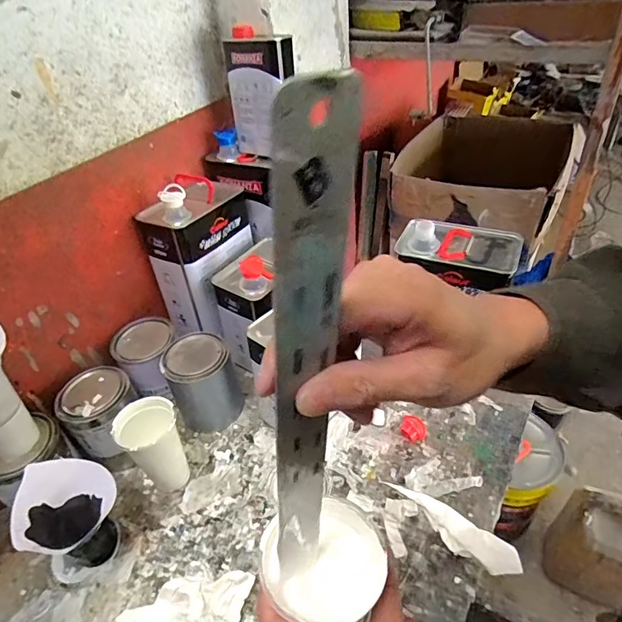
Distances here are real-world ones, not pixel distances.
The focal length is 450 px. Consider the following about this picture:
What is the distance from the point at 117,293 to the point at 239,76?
41.1 centimetres

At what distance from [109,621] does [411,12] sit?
112.1cm

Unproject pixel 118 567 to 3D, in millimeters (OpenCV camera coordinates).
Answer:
(-254, 338, 583)

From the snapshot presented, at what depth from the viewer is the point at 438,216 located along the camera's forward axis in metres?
1.077

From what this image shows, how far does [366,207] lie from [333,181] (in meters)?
1.126

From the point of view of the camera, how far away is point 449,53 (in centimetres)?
89.3

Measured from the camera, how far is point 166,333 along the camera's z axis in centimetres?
77.7

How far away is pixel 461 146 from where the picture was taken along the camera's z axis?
1.309m

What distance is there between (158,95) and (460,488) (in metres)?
0.753

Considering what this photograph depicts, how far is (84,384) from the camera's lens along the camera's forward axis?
0.666m

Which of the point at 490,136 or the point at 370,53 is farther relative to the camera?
the point at 490,136

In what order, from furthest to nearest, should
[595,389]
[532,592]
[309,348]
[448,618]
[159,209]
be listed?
[532,592]
[159,209]
[448,618]
[595,389]
[309,348]

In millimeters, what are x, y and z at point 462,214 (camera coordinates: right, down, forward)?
(352, -224, 1045)

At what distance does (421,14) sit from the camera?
88.4 centimetres

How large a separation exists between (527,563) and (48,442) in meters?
1.316

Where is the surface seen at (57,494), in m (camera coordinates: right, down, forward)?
(-0.324, 0.235, 0.566)

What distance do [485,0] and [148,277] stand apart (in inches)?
32.83

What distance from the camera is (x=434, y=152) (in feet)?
4.451

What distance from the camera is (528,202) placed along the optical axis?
96.7 centimetres

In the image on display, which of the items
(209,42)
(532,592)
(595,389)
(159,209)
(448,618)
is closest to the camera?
(595,389)

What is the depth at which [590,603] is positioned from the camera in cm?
118.6

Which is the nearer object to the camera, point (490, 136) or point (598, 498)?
point (598, 498)

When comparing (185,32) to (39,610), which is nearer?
(39,610)
